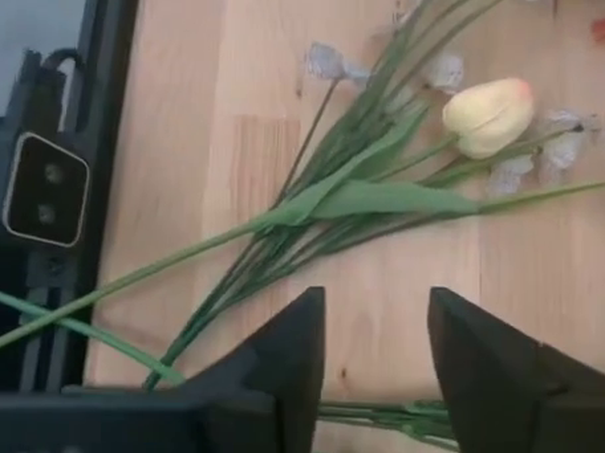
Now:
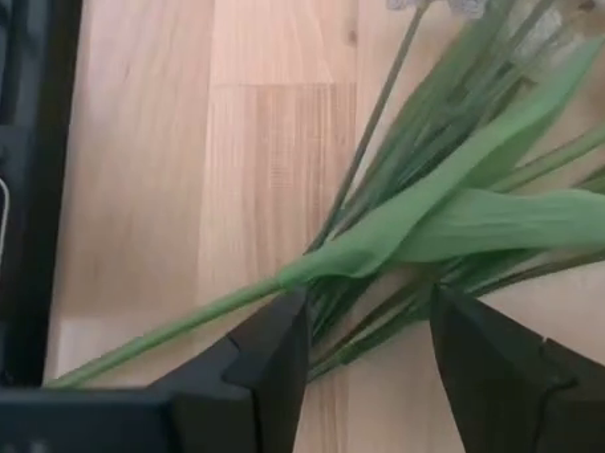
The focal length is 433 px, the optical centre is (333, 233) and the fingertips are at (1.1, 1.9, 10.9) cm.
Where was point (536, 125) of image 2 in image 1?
[392, 147]
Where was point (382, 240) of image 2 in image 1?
[307, 205]
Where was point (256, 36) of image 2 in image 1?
[243, 88]
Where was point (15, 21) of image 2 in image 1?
[89, 69]
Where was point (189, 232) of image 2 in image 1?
[196, 200]
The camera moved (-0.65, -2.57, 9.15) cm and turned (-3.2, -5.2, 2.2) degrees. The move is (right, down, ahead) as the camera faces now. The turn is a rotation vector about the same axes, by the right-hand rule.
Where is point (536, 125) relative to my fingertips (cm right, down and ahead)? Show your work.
In image 1: (392, 147)
Lens distortion: small
Without the rotation = (392, 147) rotated by (3.2, 5.2, -2.2) degrees = (430, 117)
Disparity in x = 430 - 536 = -106 px
Pixels from centre = 430 - 333 = 97 px
Depth = (focal length * move right - pixels from centre * move ahead) / disparity = (433 * (-0.65) - 97 * 9.15) / (-106) = (-281.45 - 887.55) / (-106) = -1169 / (-106) = 11.0 cm
Right of the camera = (x - centre x) * depth / focal length = (536 - 333) * 11.0 / 433 = 5.2 cm
Down from the camera = (y - centre y) * depth / focal length = (125 - 233) * 11.0 / 433 = -2.7 cm
Offset = (right, down, depth) - fingertips = (5.2, -2.7, 11.0) - (1.1, 1.9, 10.9) = (4.1, -4.6, 0.1) cm
If I closed now, would that point be between the fingertips? no
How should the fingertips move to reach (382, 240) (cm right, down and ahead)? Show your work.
In image 1: (307, 205)
Lens distortion: small
Without the rotation = (307, 205) rotated by (3.2, 5.2, -2.2) degrees = (345, 181)
Disparity in y = 181 - 240 = -59 px
Pixels from centre = 181 - 233 = -52 px
Depth = (focal length * move down - pixels from centre * move ahead) / disparity = (433 * (-2.57) - (-52) * 9.15) / (-59) = (-1112.81 - (-475.8)) / (-59) = -637.01 / (-59) = 10.8 cm
Right of the camera = (x - centre x) * depth / focal length = (382 - 333) * 10.8 / 433 = 1.2 cm
Down from the camera = (y - centre y) * depth / focal length = (240 - 233) * 10.8 / 433 = 0.2 cm
Offset = (right, down, depth) - fingertips = (1.2, 0.2, 10.8) - (1.1, 1.9, 10.9) = (0.1, -1.7, -0.1) cm
If I closed now, would that point be between the fingertips? maybe
